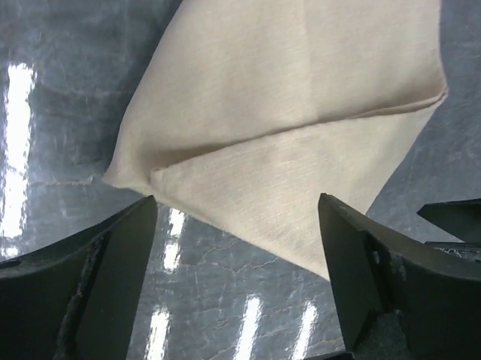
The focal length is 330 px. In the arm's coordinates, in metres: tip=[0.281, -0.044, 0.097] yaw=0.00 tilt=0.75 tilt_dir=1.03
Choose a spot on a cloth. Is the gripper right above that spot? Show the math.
Cloth: pixel (291, 85)
Spot straight below the gripper: (194, 170)
Error right in the image ≈ 0.085 m
Error up in the image ≈ 0.051 m
Image right, in the arm's axes = (cos(yaw), sin(yaw)) = (cos(0.00), sin(0.00)) = (1.000, 0.000)
Image up, in the arm's axes = (-sin(yaw), cos(yaw)) = (0.000, 1.000)
Move = error right * image right + error up * image up = 0.085 * (1.000, 0.000) + 0.051 * (0.000, 1.000) = (0.085, 0.051) m
Goal = tip + move = (0.281, -0.044) + (0.085, 0.051) = (0.366, 0.007) m
Length of the move = sqrt(0.085^2 + 0.051^2) = 0.099 m
Lined up (within 0.02 m)? 0.099 >= 0.02, so no
